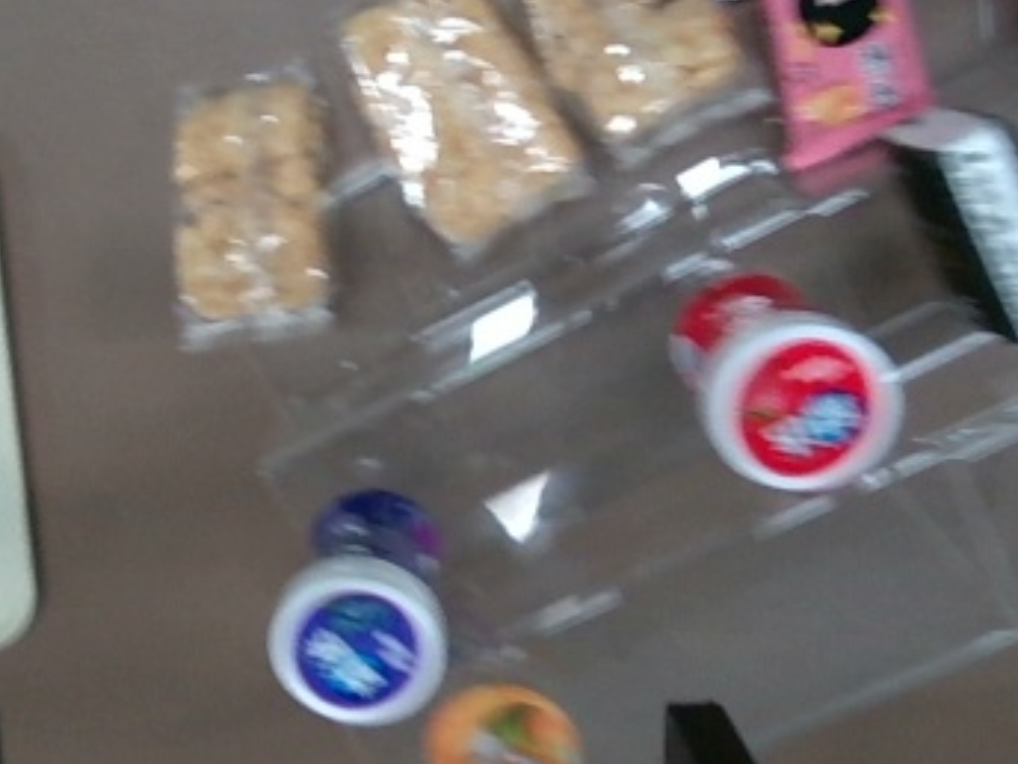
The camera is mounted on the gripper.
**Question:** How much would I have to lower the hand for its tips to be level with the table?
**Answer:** About 37.5 cm.

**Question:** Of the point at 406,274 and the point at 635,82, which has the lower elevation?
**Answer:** The point at 406,274.

